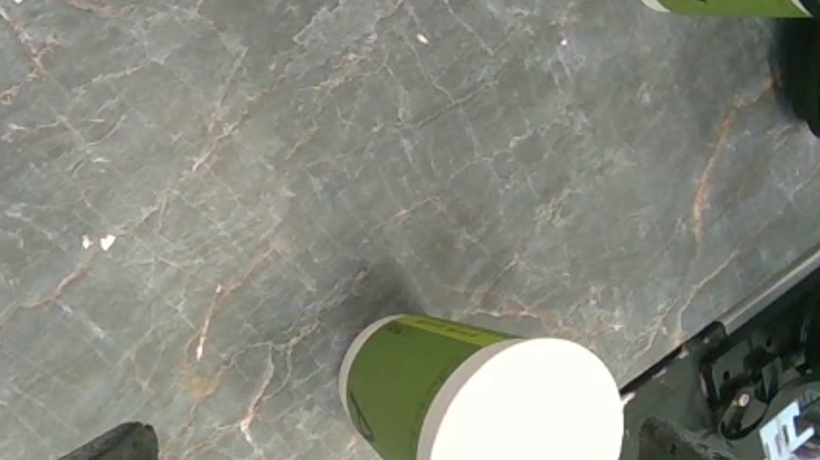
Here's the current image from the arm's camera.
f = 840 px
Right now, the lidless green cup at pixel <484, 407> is 15.0 cm from the gripper tips.
